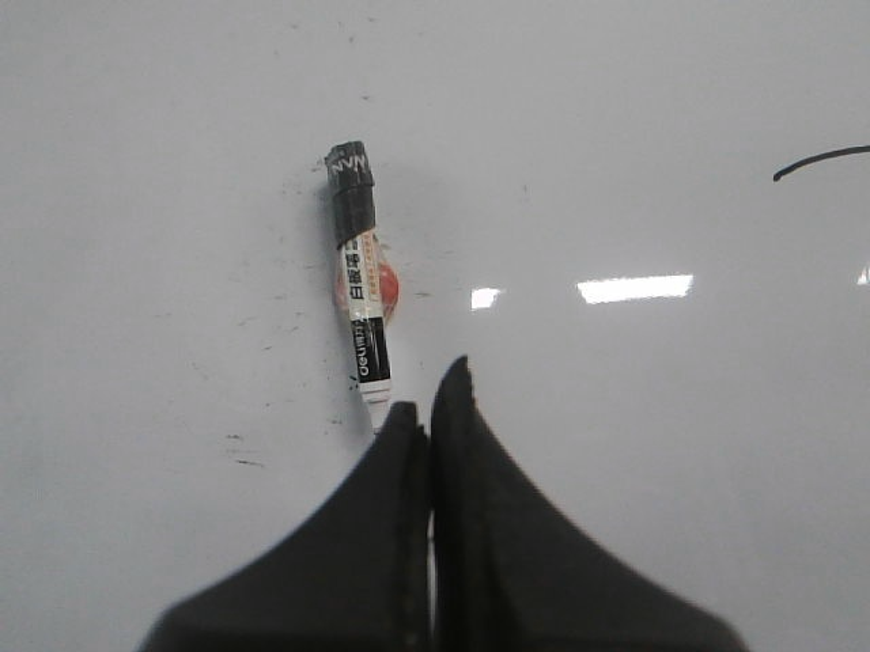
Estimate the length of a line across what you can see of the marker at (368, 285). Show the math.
Real size ≈ 2.9 cm
Opposite edges: (336, 288), (397, 283)
Size in pixels = √((397 - 336)² + (288 - 283)²) = 61 px
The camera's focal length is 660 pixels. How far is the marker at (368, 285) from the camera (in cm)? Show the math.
Distance = focal length · real size / size in pixels = 660 · 2.9 / 61 = 31.4 cm
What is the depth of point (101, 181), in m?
0.33
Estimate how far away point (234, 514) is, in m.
0.32
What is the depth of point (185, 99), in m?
0.33
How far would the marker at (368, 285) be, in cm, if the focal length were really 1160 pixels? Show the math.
Distance = focal length · real size / size in pixels = 1160 · 2.9 / 61 = 55.1 cm
